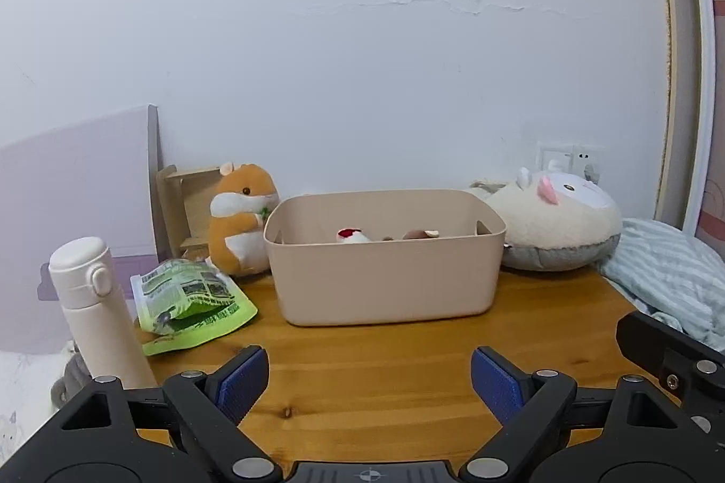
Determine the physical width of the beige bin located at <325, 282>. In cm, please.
27.5cm

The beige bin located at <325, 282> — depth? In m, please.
0.455m

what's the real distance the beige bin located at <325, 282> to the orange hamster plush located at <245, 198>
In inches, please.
8.1in

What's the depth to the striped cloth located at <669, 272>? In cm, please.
55.3cm

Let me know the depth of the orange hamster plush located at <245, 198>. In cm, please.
56.0cm

